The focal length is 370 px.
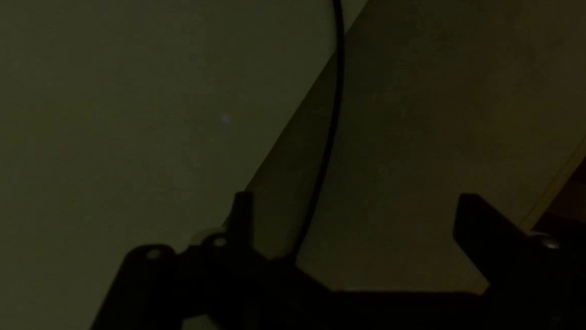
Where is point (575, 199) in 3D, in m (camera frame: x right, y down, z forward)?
(0.199, 0.024, 0.266)

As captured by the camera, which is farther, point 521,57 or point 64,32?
point 521,57

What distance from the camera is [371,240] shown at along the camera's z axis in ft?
0.74

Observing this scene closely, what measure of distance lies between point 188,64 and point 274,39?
48mm

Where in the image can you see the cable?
(336, 107)

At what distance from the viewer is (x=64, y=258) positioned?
0.21m

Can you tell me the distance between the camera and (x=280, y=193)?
218mm

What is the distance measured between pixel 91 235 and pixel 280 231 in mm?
106

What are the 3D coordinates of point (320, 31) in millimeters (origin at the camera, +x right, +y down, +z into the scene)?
(15, -73, 203)

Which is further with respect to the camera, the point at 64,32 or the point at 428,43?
the point at 428,43

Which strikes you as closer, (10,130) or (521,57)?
(10,130)

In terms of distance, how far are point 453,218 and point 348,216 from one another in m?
0.07

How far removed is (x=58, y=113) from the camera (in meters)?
0.20

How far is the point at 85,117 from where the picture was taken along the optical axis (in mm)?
198

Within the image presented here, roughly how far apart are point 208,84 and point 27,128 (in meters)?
0.10

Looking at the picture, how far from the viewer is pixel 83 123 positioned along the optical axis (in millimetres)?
199

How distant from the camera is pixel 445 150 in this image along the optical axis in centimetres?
22.3

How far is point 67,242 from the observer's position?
206mm
